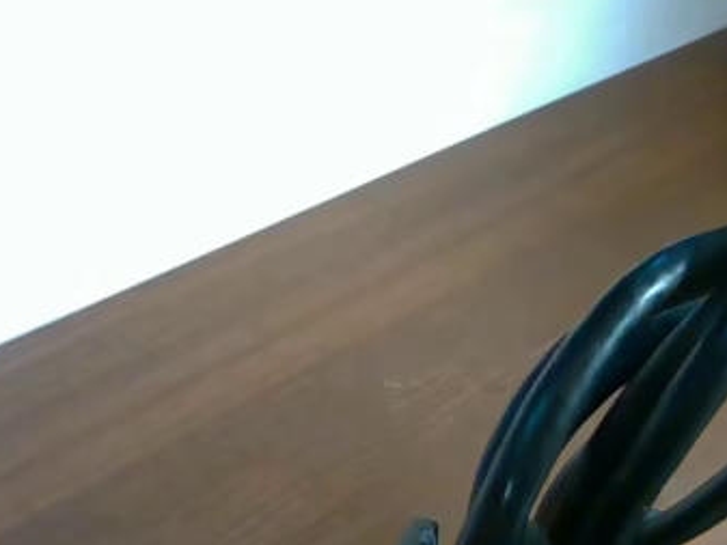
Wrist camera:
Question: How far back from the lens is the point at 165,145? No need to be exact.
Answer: I'd estimate 54 centimetres.

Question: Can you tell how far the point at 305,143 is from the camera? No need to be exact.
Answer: Estimated at 60 centimetres.

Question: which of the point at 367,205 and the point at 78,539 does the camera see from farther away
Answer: The point at 367,205 is the more distant one.

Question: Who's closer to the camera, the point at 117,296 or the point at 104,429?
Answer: The point at 104,429 is nearer.

